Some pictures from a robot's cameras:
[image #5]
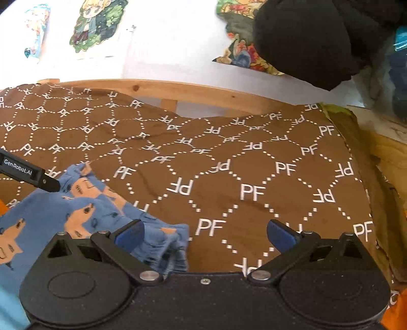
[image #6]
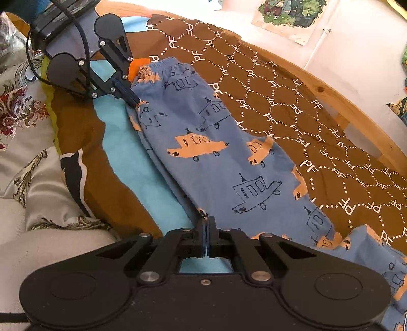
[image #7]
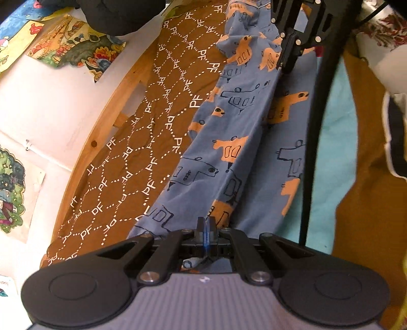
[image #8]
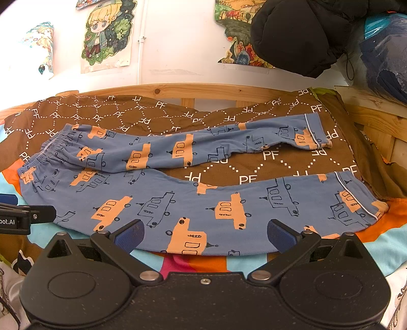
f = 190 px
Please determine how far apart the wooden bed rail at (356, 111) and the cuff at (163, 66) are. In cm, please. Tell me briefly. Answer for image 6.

52.7 centimetres or so.

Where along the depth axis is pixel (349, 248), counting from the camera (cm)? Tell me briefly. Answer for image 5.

Roughly 6.8 centimetres.

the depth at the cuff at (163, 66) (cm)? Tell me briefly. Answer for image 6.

About 31.2 centimetres from the camera.

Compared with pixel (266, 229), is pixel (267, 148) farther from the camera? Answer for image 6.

yes

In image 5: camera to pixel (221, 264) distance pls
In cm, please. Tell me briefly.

Pixel (221, 264) sits about 17.6 centimetres away.

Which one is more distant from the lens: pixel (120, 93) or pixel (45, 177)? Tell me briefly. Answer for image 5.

Pixel (120, 93) lies farther out.

